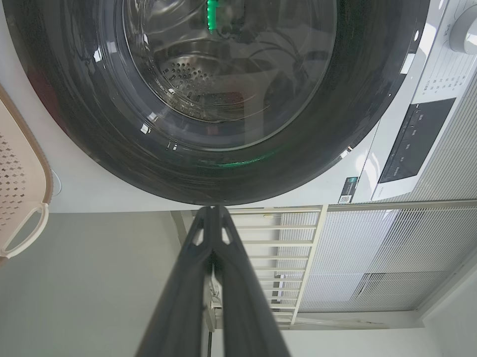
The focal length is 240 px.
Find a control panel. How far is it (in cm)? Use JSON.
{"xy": [411, 144], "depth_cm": 36.5}
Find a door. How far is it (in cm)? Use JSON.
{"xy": [93, 128], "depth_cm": 37.2}
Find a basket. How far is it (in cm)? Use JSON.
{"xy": [18, 163], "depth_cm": 42.9}
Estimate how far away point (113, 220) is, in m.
1.013
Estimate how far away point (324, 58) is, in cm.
32.6
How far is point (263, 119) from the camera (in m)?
0.397
